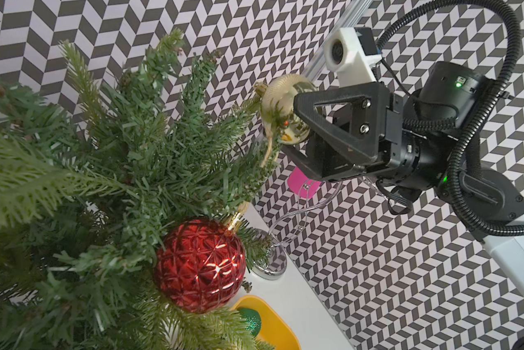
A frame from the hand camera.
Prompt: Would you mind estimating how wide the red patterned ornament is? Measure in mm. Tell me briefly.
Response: About 50 mm.

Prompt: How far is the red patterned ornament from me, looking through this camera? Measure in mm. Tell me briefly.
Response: About 150 mm.

